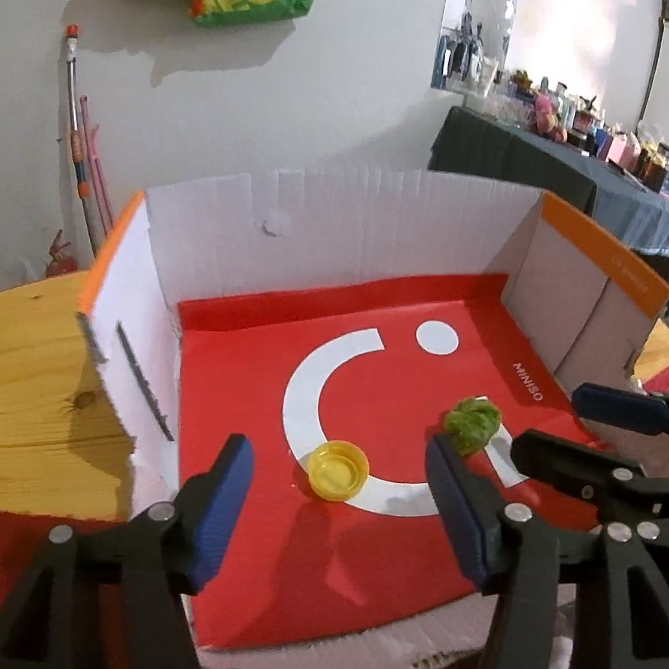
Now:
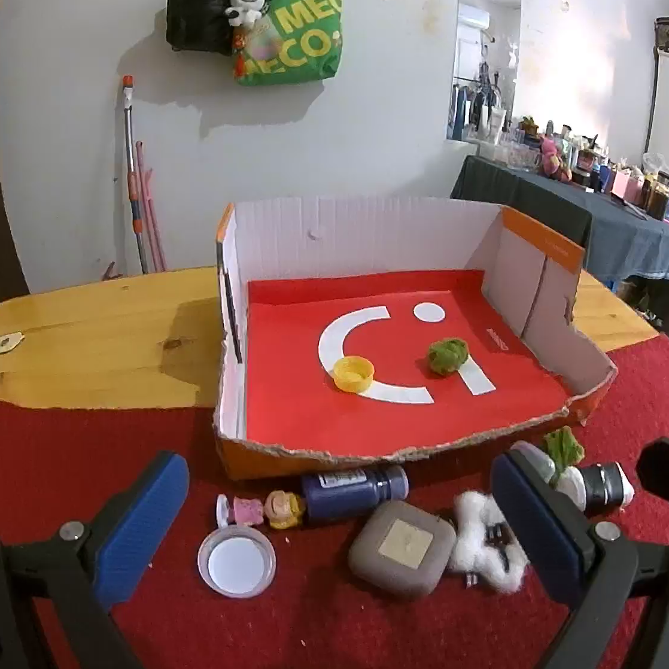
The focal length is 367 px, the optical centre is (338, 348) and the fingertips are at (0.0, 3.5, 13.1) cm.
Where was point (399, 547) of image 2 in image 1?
out of view
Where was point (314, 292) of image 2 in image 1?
[275, 310]
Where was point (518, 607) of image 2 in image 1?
out of view
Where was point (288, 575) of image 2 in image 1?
out of view
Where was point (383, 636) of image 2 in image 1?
out of view
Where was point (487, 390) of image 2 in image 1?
[523, 478]
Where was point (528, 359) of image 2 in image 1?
[567, 414]
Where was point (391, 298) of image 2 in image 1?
[384, 316]
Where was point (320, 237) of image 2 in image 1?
[280, 231]
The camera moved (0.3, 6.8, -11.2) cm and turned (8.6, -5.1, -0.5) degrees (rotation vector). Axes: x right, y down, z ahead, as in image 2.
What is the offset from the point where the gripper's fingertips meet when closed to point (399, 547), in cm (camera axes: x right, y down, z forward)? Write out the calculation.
Same point in image 1: out of view, so can't triangulate
Estimated depth ≈ 16.4 cm
Right of the camera ≈ 3.1 cm
Down from the camera ≈ 10.0 cm
From the fingertips = (right, down, depth) − fingertips = (3.1, 10.0, 16.4) − (0.0, 3.5, 13.1) = (3.1, 6.5, 3.3) cm
Is that point where the fingertips would close? no
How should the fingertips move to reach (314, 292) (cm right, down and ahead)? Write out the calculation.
Same point in image 1: (275, 310)
Lens distortion: small
Without the rotation = (275, 310) rotated by (-8.6, 5.1, 0.5) degrees = (309, 365)
Shift in y = 365 − 292 = 73 px
Pixels from centre = 365 − 348 = 17 px
Depth = (focal length × move down − pixels from centre × move ahead) ÷ shift = (367 × 6.8 − 17 × (-11.2)) ÷ 73 = (2495.6 − (-190.4)) ÷ 73 = 2686 ÷ 73 = 36.8 cm
Right of the camera = (x − centre x) × depth ÷ focal length = (314 − 338) × 36.8 ÷ 367 = -2.4 cm
Down from the camera = (y − centre y) × depth ÷ focal length = (292 − 348) × 36.8 ÷ 367 = -5.6 cm
From the fingertips = (right, down, depth) − fingertips = (-2.4, -5.6, 36.8) − (0.0, 3.5, 13.1) = (-2.4, -9.1, 23.7) cm
Is that point where the fingertips would close? no
